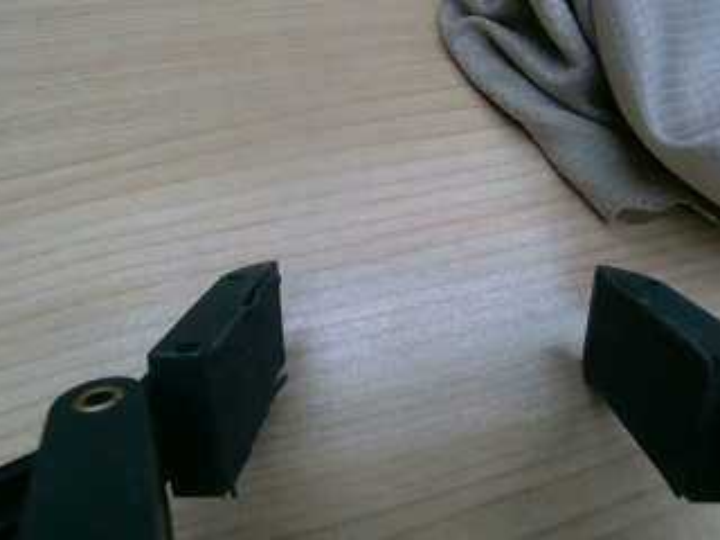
how far between pixel (676, 163) and the cloth located at (698, 111)
No need to be exact.
-> 2 cm.
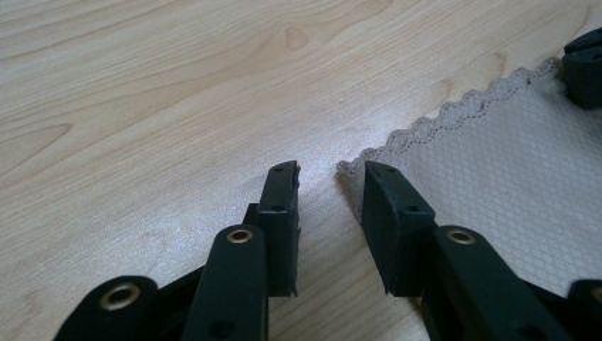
how far between pixel (443, 131) and the cloth located at (513, 162)
No need to be exact.
-> 3 cm.
